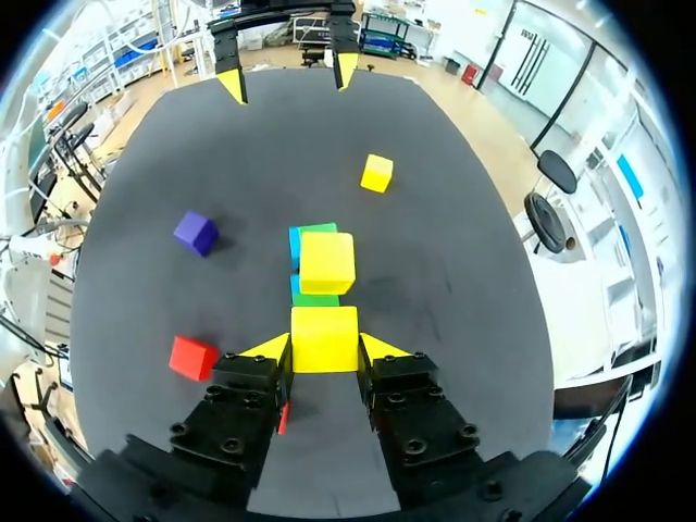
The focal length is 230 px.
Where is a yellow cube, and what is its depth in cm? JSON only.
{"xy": [327, 256], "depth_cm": 12.7}
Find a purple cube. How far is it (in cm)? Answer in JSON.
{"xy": [197, 231], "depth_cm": 18.8}
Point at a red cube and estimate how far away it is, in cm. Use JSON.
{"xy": [194, 358], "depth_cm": 14.2}
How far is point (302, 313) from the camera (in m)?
0.103
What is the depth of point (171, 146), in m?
0.274
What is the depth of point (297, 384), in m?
0.172
